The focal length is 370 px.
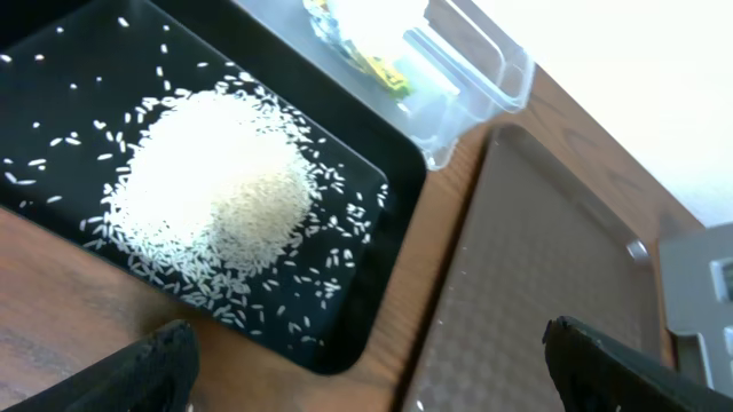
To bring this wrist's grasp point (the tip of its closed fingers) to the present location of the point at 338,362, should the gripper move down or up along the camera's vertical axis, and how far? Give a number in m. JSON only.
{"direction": "down", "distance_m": 0.067}

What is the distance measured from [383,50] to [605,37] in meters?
0.42

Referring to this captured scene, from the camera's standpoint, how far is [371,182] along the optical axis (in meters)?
0.31

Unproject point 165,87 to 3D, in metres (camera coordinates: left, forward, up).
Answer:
(0.138, 0.250, 0.081)

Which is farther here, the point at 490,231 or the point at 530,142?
the point at 530,142

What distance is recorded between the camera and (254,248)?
241 mm

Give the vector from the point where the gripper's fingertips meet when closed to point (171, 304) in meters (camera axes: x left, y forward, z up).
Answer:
(0.110, 0.111, -0.021)

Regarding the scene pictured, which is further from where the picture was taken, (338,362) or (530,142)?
(530,142)

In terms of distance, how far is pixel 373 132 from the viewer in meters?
0.30

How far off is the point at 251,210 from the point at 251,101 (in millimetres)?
88

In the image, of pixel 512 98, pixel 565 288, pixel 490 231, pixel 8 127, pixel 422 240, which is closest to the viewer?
pixel 8 127

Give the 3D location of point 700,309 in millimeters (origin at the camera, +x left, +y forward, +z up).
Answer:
(-418, 465, -130)

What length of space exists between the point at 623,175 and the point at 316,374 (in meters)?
0.59

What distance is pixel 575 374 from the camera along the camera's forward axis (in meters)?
0.08

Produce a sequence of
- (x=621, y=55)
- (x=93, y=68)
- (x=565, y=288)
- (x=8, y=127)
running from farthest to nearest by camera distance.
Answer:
(x=621, y=55), (x=565, y=288), (x=93, y=68), (x=8, y=127)

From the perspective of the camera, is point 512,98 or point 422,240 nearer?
point 512,98

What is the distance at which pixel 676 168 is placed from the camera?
2.070ft

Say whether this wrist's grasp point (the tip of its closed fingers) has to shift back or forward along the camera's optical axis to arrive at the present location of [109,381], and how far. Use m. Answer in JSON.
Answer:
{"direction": "back", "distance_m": 0.027}

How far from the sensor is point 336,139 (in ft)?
1.02

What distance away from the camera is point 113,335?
19.0 centimetres

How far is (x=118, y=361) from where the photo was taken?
7.3 cm

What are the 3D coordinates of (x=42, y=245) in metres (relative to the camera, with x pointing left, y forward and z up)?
(0.167, 0.188, -0.020)

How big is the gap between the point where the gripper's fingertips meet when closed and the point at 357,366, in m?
0.17

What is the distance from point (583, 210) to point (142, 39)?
1.650ft

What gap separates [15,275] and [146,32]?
174 millimetres

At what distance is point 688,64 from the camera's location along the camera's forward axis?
0.51 m

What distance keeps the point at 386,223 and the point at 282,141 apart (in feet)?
0.34
